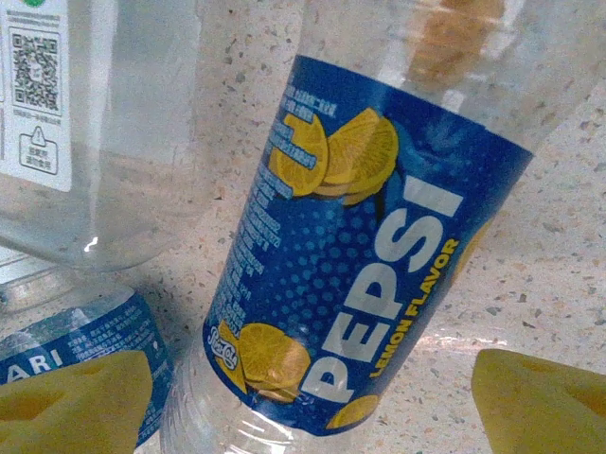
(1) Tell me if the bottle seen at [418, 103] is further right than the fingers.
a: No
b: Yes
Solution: b
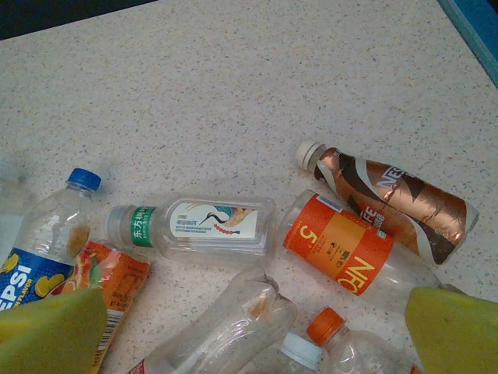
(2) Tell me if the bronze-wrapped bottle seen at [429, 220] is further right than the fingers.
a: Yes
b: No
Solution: a
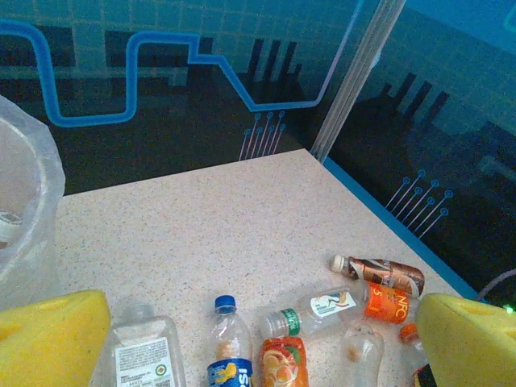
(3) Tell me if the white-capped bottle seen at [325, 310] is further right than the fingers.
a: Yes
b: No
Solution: a
